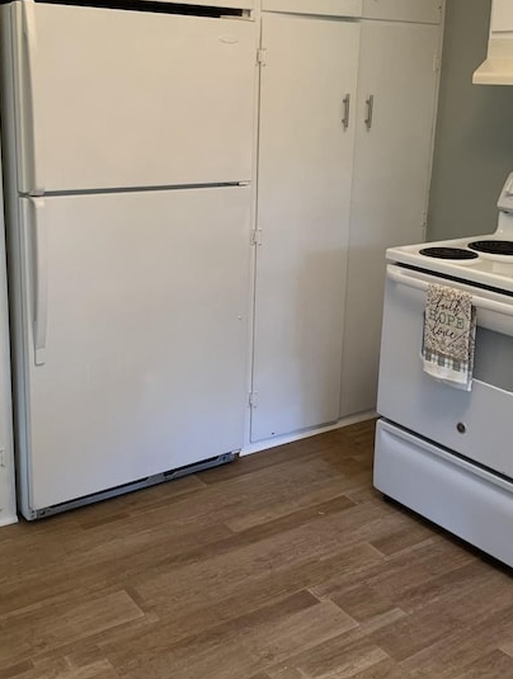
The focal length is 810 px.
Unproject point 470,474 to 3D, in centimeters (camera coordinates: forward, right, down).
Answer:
(263, 68, 42)

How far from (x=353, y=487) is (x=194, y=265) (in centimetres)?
102

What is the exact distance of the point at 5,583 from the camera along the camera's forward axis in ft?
8.14

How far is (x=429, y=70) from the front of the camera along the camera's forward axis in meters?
3.35

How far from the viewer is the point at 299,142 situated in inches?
120

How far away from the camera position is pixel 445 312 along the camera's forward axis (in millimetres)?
2479

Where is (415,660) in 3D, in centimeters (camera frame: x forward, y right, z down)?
(221, 42, 84)

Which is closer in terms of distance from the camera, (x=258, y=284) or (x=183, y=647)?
(x=183, y=647)

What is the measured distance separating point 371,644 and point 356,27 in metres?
2.16

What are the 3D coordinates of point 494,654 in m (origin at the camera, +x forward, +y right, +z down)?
(2.24, 0.63, 0.83)

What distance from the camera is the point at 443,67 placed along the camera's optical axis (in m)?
3.38

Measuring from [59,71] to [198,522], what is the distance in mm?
1534

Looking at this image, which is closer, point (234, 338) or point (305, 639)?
point (305, 639)

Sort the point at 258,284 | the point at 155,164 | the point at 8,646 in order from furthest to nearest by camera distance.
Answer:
the point at 258,284
the point at 155,164
the point at 8,646

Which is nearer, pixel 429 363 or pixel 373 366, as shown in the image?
pixel 429 363

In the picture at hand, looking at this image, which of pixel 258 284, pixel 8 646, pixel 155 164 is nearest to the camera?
pixel 8 646

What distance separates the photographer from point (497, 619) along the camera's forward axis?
7.80ft

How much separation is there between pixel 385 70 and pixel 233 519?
1.83 m

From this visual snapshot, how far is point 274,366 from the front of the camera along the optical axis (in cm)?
325

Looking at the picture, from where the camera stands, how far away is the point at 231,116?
275 centimetres

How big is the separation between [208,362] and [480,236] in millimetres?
1174

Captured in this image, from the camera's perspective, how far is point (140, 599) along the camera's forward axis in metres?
2.42

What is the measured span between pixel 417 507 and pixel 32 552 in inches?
50.3
